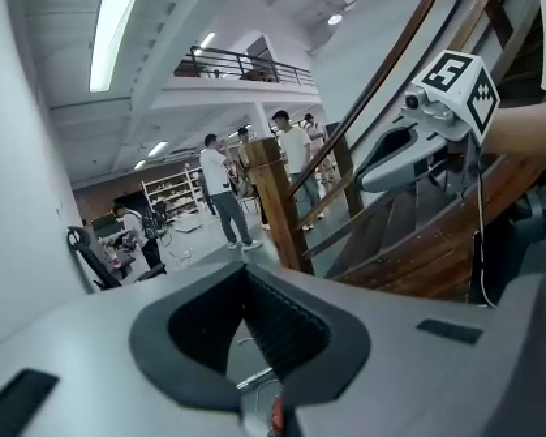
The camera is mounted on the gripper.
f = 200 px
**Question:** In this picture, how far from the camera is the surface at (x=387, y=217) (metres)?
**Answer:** About 1.56 m

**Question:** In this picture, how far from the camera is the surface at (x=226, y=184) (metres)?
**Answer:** About 2.59 m

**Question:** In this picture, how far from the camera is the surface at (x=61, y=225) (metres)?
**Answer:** About 0.96 m

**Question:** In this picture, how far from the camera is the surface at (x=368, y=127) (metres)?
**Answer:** About 1.90 m

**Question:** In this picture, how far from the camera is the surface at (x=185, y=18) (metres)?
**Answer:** About 0.84 m

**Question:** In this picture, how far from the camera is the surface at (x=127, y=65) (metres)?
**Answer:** About 1.24 m

